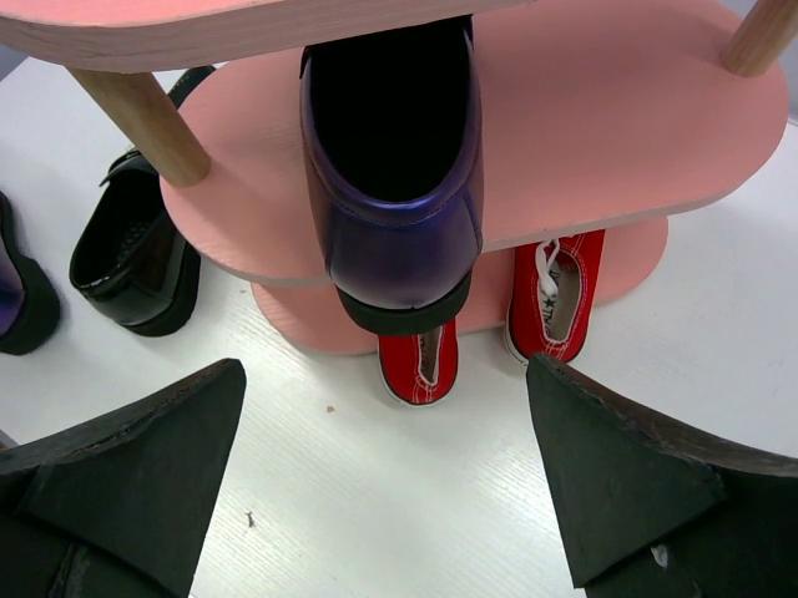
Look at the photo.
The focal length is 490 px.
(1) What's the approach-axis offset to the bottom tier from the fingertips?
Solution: 19.3 centimeters
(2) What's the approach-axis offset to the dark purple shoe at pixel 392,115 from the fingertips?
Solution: 10.0 centimeters
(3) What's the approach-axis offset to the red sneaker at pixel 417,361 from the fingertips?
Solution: 11.4 centimeters
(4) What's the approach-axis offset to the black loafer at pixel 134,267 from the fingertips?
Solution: 20.9 centimeters
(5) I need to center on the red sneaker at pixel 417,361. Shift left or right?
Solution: Right
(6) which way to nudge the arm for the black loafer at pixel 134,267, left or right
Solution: Left
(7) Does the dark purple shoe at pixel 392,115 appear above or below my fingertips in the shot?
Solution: Above
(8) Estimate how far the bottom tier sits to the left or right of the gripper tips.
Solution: Left: 7.7 centimeters
